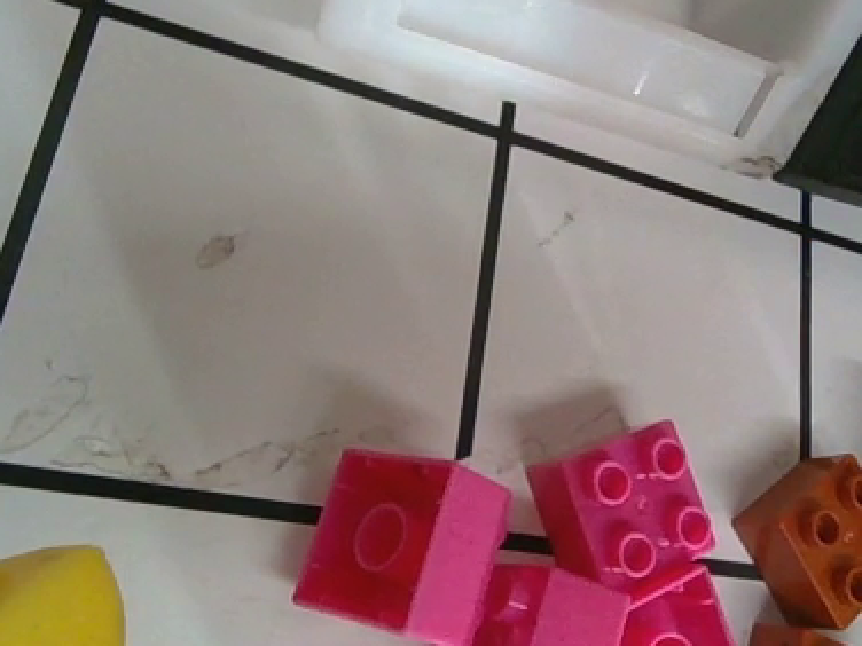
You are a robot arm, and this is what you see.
How far is the orange brick located at (821, 541) laterally from where the fingertips are? I need it in m. right: 0.064 metres
Do I correct left or right to get aligned with the magenta brick located at (624, 514)? right
Distance from the end of the fingers to the pink brick located at (409, 532), please. I need it in m. 0.083 metres
